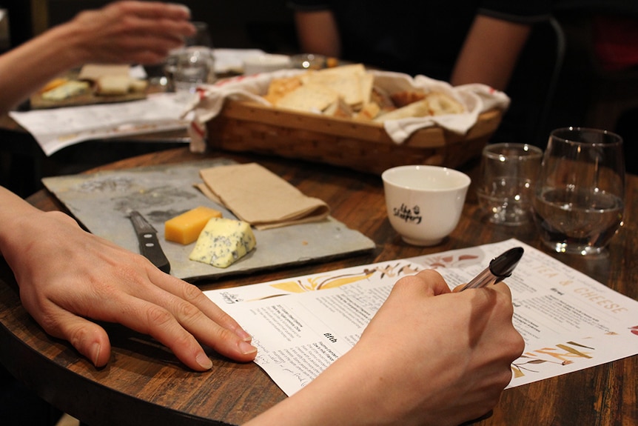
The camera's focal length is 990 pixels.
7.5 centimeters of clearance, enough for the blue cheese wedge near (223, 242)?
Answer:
yes
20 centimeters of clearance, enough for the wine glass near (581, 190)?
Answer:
yes
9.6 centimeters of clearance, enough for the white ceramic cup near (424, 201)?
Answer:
yes
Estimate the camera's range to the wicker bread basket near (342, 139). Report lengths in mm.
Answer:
997 millimeters, roughly.
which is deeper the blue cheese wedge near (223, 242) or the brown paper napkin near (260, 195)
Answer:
I'd go with the brown paper napkin.
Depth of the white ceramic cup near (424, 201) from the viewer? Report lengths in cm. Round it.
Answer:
The camera is 83 centimeters from the white ceramic cup near (424, 201).
